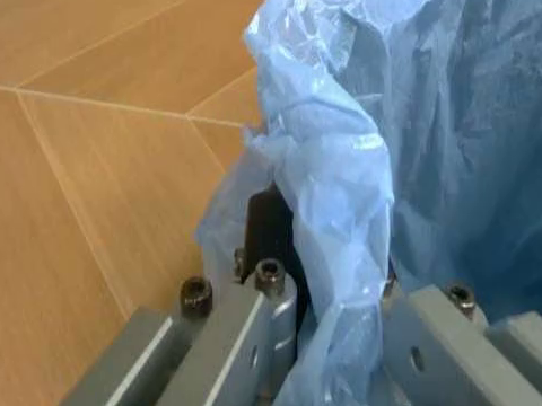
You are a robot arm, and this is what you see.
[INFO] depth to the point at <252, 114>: 407 millimetres
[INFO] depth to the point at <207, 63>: 431 millimetres
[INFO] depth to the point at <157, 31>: 444 millimetres
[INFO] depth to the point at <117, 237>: 329 millimetres
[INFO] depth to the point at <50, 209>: 333 millimetres
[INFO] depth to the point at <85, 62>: 411 millimetres
